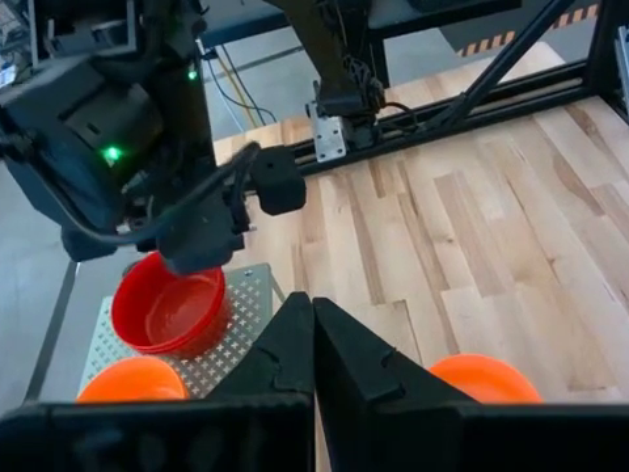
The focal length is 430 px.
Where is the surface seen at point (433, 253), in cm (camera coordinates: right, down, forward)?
(16.0, 2.4, 59.6)

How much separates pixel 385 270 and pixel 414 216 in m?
0.103

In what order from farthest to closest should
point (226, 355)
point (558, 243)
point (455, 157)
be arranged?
1. point (455, 157)
2. point (558, 243)
3. point (226, 355)

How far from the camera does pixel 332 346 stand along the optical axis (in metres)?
0.081

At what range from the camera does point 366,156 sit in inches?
29.56

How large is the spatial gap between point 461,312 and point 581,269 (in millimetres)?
147

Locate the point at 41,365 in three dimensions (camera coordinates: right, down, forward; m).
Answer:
(-1.245, 0.589, 1.812)

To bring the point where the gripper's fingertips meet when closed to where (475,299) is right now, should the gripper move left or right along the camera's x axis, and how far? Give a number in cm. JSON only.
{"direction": "right", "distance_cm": 19.5}

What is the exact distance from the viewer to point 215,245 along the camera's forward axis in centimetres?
27.3

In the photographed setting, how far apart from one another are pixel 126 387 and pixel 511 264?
0.472 meters

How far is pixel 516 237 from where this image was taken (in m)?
0.578

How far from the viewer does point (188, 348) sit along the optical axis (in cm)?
39.3

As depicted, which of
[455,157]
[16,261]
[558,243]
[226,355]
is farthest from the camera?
[16,261]

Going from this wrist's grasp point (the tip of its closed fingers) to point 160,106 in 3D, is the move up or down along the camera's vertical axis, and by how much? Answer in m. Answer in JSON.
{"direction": "up", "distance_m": 0.098}

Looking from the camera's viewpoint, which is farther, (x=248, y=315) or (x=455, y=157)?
(x=455, y=157)

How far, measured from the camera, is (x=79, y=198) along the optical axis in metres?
0.217

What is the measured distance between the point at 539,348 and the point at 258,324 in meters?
0.309

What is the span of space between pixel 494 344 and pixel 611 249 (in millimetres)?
187

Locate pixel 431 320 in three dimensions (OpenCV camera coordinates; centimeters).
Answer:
(14.3, 10.4, 53.5)

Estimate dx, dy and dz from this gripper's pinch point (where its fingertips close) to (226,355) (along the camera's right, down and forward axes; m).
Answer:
(-0.090, 0.101, 0.311)

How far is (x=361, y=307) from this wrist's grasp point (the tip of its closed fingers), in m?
0.471

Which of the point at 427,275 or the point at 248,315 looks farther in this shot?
the point at 427,275

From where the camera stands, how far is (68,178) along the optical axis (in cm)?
20.7

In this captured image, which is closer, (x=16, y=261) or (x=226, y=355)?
(x=226, y=355)

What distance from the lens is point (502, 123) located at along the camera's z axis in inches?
28.34

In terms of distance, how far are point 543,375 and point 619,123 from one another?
16.38 inches

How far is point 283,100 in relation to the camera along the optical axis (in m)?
2.657
